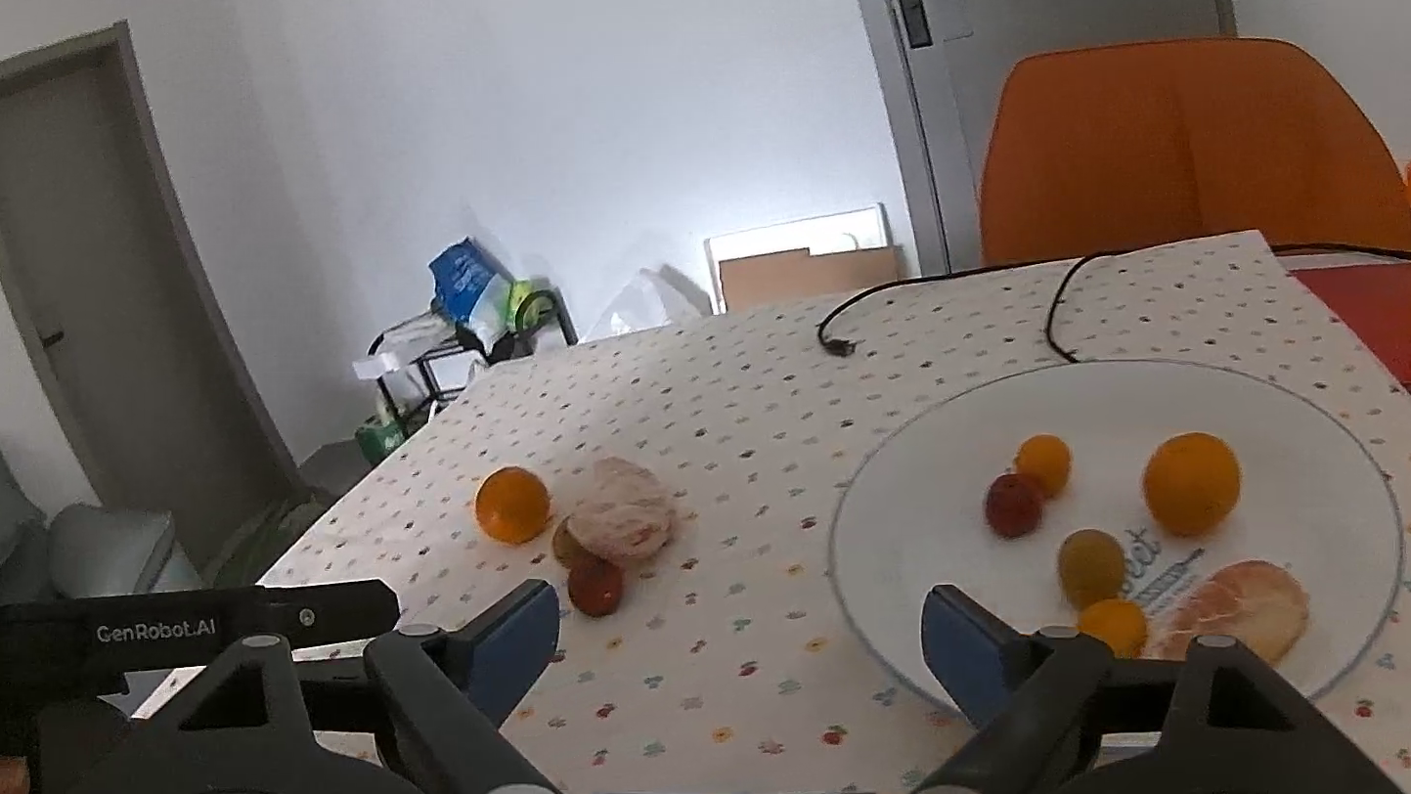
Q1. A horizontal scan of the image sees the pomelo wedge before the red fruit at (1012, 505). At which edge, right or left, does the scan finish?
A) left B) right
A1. A) left

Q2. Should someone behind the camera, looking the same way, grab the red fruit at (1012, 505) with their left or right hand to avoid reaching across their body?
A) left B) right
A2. B) right

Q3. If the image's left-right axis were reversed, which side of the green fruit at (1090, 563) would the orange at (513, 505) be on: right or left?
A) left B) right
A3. B) right

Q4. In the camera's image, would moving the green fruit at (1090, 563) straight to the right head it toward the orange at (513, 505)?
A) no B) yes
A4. A) no

